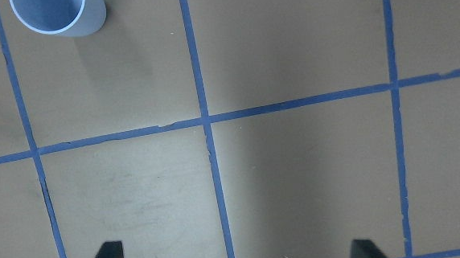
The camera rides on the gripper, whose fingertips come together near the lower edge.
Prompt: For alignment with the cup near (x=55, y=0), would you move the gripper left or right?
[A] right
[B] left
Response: B

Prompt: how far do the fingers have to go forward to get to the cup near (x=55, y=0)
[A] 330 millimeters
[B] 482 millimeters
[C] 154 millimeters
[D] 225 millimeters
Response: A

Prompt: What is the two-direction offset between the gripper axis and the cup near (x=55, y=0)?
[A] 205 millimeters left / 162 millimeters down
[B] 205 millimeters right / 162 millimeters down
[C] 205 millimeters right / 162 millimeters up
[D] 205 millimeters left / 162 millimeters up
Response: D

